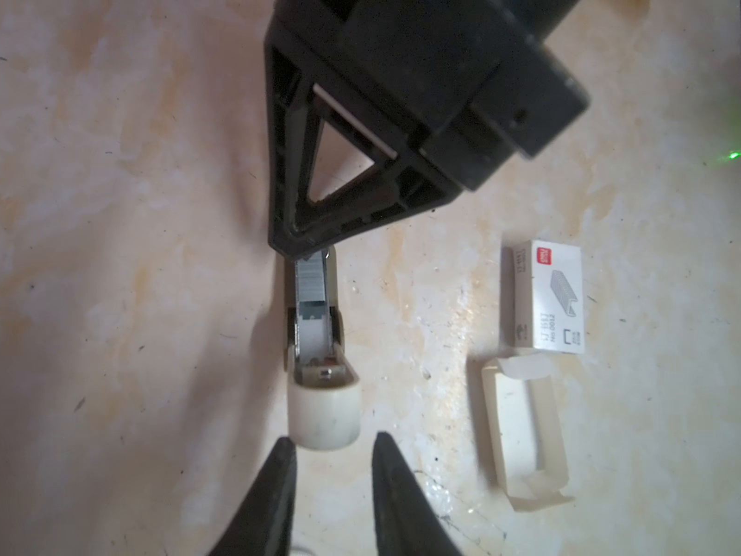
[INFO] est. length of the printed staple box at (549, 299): 5.5 cm
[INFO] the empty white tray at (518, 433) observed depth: 16.6 cm
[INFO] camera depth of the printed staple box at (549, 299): 16.4 cm
